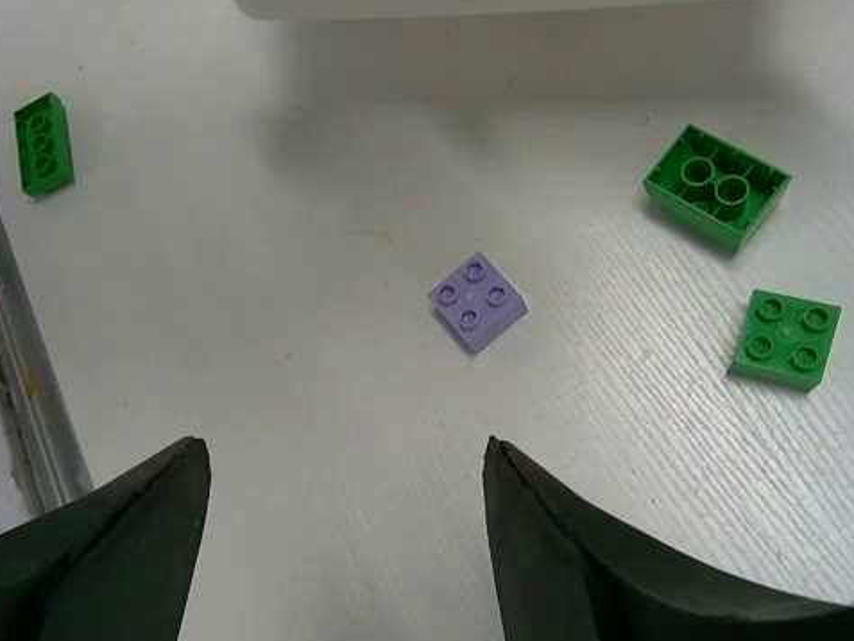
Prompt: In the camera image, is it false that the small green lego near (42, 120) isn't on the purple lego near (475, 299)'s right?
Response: No.

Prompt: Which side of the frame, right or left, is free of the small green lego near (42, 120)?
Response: Right.

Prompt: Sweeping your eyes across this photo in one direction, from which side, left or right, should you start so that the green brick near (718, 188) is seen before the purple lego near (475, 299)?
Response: Right.

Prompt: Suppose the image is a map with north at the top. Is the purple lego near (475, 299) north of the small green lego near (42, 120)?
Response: No.

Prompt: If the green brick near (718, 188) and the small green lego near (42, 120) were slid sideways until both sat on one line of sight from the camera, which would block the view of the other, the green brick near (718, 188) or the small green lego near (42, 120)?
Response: The green brick.

